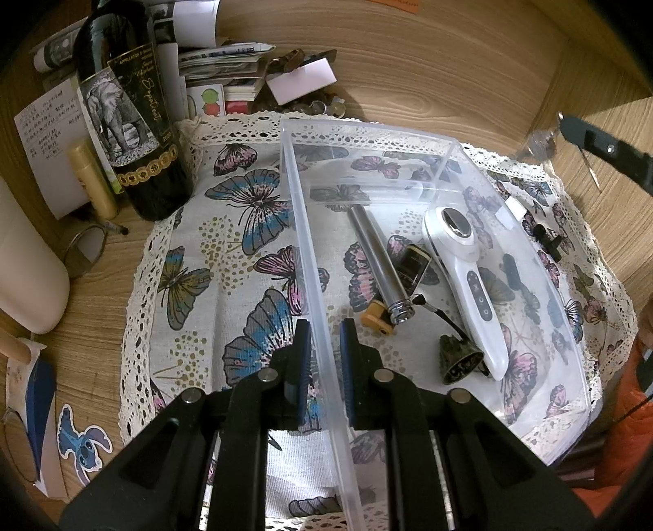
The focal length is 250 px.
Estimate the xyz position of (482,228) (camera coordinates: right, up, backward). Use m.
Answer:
(0.133, 0.030, -0.184)

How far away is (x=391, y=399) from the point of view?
0.07 m

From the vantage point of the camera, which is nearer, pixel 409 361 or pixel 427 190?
pixel 409 361

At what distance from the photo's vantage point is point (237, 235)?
0.19 meters

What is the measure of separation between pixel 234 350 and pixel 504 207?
21.6 cm

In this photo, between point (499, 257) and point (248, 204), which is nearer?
point (499, 257)

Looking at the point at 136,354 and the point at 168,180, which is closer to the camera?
the point at 136,354

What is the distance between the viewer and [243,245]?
19.0cm

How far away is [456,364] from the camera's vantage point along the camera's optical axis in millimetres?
142

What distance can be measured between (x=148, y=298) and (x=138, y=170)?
105 mm

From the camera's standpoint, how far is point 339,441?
0.240ft

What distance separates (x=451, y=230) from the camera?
0.18 meters

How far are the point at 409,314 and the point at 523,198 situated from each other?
334 millimetres

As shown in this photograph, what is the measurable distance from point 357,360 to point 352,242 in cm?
12.7

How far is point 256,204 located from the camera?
0.700 feet

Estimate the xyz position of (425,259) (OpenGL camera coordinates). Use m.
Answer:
(0.077, 0.003, -0.185)

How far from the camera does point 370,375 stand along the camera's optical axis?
0.08 m

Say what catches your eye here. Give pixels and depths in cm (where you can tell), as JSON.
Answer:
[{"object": "small dark box", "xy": [416, 264], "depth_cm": 18.1}, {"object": "key ring", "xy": [539, 143]}, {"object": "clear plastic bin", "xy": [304, 229]}, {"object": "small bronze bell", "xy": [459, 360], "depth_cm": 13.9}, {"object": "metal tube", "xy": [378, 262], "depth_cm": 17.4}, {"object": "cream tube", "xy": [92, 180]}]
